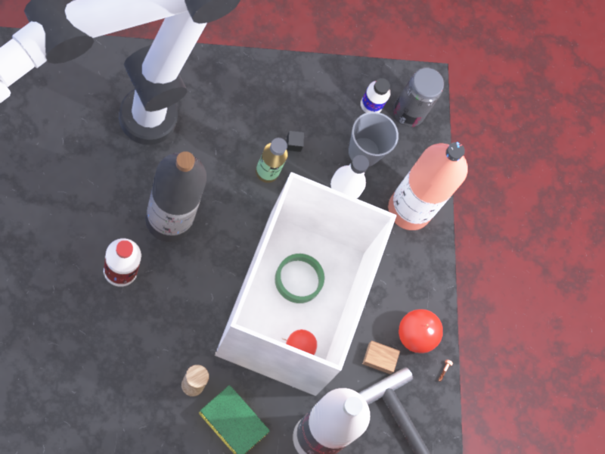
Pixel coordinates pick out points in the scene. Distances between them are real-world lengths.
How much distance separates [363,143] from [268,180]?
21.2cm

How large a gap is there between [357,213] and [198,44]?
513 millimetres

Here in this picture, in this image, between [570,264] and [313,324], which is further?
[570,264]

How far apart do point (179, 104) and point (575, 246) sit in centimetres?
135.0

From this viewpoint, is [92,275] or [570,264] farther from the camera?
[570,264]

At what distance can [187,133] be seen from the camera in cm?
257.1

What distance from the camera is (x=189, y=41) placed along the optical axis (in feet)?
7.282

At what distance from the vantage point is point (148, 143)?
2.538 metres

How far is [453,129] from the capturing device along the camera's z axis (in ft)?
11.618

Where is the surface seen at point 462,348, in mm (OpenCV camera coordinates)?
(401, 304, 3352)

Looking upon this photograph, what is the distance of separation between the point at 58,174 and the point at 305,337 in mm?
555

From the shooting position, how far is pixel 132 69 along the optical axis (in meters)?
2.364

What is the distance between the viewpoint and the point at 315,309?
2503 mm

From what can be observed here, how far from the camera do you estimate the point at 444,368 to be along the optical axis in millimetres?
2509

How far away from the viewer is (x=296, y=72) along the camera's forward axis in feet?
8.710

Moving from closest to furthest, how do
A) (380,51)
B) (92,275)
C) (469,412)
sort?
1. (92,275)
2. (469,412)
3. (380,51)

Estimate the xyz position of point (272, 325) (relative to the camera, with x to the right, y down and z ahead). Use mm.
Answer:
(-55, 183, 2478)

